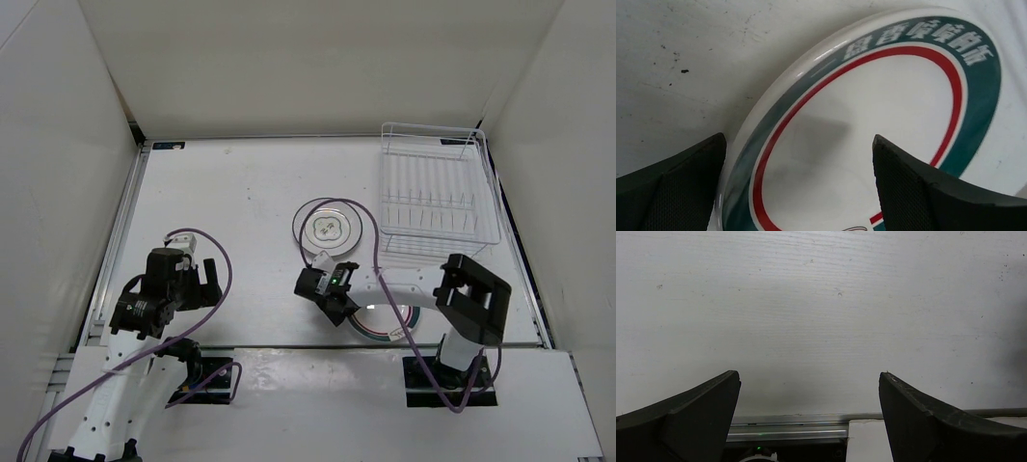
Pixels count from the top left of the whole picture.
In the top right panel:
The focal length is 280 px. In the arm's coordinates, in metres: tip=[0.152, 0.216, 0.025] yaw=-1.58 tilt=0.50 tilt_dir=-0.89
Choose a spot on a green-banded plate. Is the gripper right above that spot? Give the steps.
Green-banded plate: pixel (882, 120)
Where the gripper would land: (791, 129)
Error right in the picture ≈ 0.065 m
Error up in the picture ≈ -0.012 m (as if seen from straight overhead; perspective puts the point's pixel above the landing spot)
Picture right, in the arm's axes = (cos(yaw), sin(yaw)) = (cos(-1.58), sin(-1.58)) = (-0.009, -1.000)
Picture up, in the arm's axes = (-sin(yaw), cos(yaw)) = (1.000, -0.009)
Move = error right * picture right + error up * picture up = 0.065 * (-0.009, -1.000) + (-0.012) * (1.000, -0.009) = (-0.013, -0.065) m
Goal = tip + move = (0.152, 0.216) + (-0.013, -0.065) = (0.139, 0.151) m
Length of the move = sqrt((-0.013)^2 + (-0.065)^2) = 0.066 m
Lined up (within 0.02 m)? 0.066 >= 0.02, so no
